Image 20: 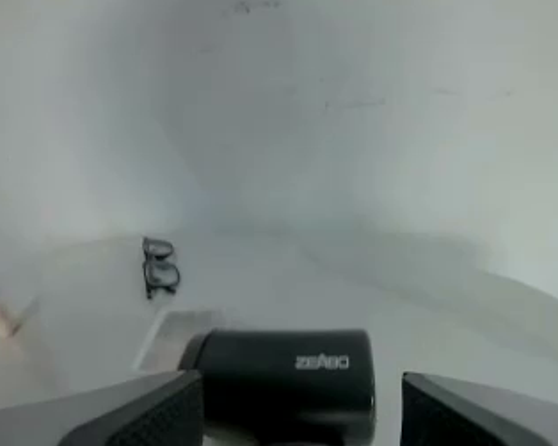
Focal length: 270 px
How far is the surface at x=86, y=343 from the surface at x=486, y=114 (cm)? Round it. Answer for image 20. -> 61
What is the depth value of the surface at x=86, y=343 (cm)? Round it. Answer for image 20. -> 25
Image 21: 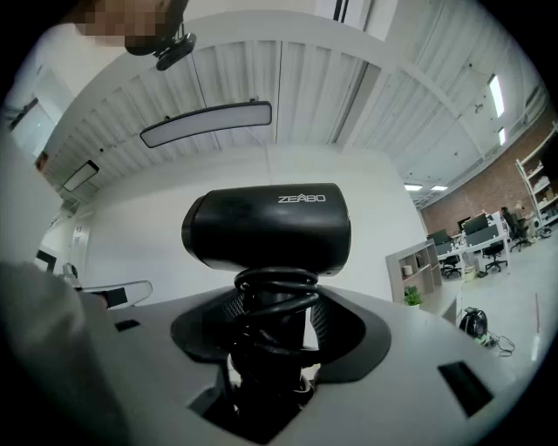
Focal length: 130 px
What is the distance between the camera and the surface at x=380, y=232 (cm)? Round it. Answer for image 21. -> 117
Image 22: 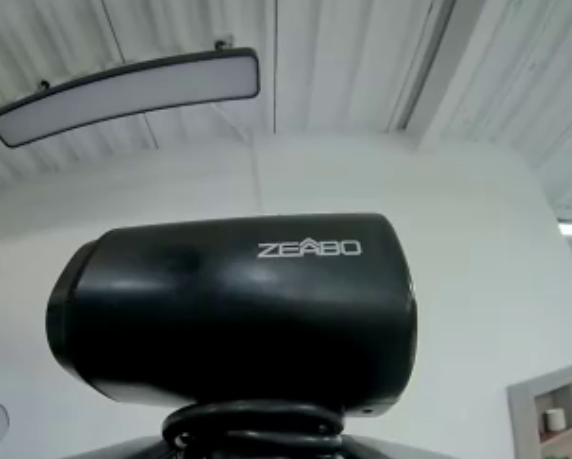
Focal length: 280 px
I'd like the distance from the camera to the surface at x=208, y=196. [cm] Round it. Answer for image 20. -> 43
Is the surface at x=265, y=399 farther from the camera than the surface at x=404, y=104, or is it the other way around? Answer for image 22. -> surface at x=404, y=104
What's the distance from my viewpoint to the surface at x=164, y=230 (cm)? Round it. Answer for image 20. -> 47
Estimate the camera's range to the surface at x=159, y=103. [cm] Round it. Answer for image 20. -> 37
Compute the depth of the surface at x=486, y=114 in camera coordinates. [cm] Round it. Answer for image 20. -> 33
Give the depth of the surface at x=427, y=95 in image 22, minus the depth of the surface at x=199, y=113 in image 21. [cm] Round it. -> 75
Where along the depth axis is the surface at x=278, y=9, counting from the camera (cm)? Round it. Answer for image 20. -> 31
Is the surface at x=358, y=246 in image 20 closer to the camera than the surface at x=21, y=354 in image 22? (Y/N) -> Y
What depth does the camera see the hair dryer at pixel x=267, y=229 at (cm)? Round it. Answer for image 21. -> 8
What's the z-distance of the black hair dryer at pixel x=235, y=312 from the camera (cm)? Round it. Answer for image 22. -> 8
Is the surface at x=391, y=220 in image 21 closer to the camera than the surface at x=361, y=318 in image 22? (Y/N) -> N
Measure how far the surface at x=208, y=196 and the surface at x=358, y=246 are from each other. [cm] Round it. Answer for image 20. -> 26
